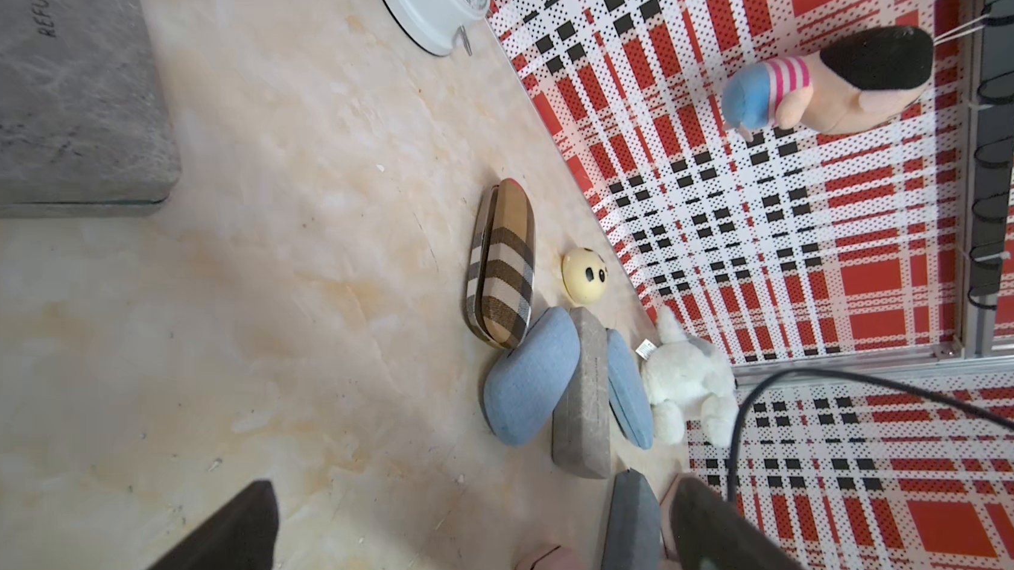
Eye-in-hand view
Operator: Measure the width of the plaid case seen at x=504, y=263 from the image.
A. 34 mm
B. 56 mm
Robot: B.
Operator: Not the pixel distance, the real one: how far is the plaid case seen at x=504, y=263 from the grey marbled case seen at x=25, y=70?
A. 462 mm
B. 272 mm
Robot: B.
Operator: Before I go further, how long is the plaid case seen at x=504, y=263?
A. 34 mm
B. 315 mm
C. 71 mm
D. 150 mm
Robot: D.
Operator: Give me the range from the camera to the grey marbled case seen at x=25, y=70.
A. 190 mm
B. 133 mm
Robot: B.
